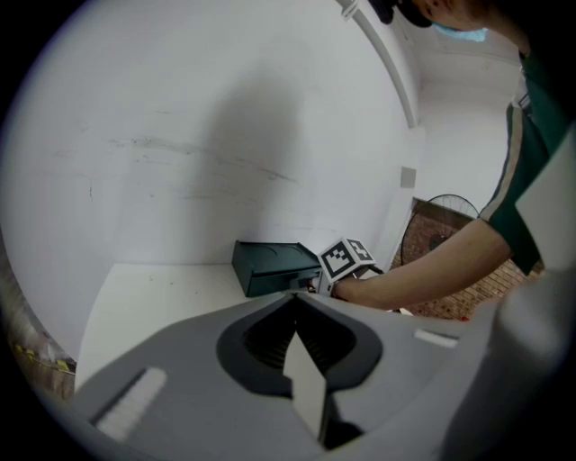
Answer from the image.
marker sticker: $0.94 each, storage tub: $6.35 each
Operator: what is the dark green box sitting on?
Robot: a white table
Operator: Taking the spot at 248,133 as the reference, how far behind it is the spot at 227,267 in depth?
Robot: approximately 7.6 cm
Operator: how far away is the spot at 346,186 from the camera in this shot
Robot: approximately 59.1 cm
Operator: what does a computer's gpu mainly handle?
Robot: graphics processing
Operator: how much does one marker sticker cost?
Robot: one marker sticker costs $0.94.
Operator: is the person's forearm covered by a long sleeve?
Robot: no, the forearm is bare.
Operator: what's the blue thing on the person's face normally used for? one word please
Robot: protection
